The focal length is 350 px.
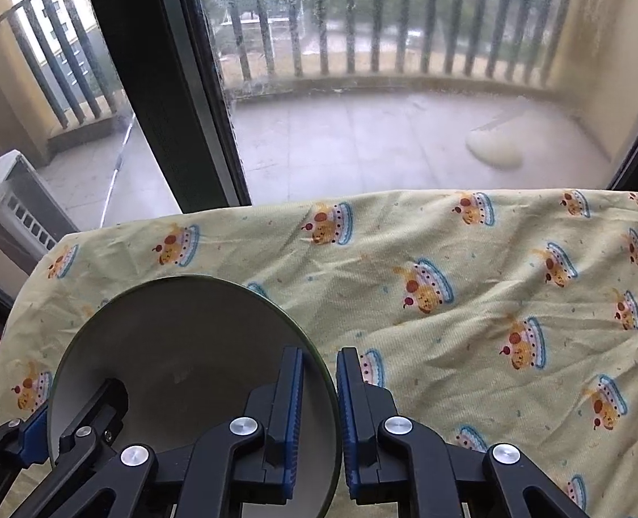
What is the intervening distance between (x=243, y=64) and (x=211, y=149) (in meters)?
0.108

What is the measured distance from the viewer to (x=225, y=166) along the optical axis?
1.417 feet

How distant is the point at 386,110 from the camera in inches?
16.60

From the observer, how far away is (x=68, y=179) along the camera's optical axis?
59.03 inches

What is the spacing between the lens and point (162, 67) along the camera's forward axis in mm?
273

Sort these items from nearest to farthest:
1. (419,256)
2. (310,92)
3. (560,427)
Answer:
(560,427) < (419,256) < (310,92)

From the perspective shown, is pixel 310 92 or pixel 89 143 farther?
pixel 89 143

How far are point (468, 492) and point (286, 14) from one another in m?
0.404

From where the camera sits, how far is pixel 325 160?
485mm

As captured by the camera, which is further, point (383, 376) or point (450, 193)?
point (450, 193)

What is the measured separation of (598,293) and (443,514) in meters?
0.257

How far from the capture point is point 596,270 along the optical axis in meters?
0.221

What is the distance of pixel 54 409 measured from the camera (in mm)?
107

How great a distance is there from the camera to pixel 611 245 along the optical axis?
0.233m

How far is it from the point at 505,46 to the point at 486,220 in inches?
10.54

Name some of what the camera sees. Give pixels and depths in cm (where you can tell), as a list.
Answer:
- cloth-covered table (519, 279): 22.1 cm
- bowl (185, 336): 13.7 cm
- big window (377, 52)

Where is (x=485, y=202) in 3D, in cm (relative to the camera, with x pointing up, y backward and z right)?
(4.7, -26.1, 13.6)

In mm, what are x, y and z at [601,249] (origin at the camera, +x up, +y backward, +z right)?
(11, -232, 248)
